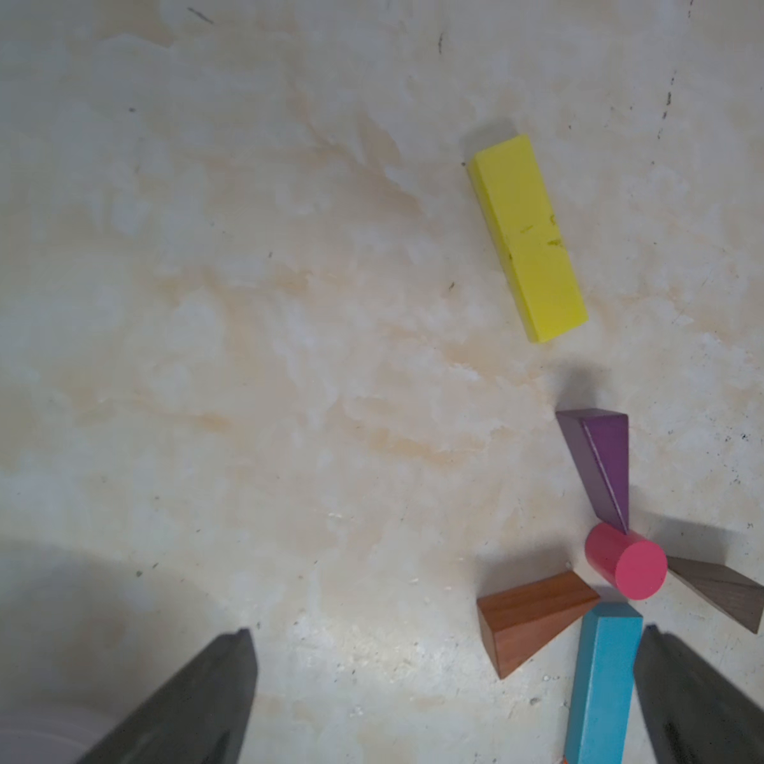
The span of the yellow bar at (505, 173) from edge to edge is 3.2 centimeters.
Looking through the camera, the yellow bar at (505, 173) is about 20.3 centimeters away.
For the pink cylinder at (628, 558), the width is 2.7 centimeters.
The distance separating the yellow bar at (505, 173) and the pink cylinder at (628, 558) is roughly 18.7 centimeters.
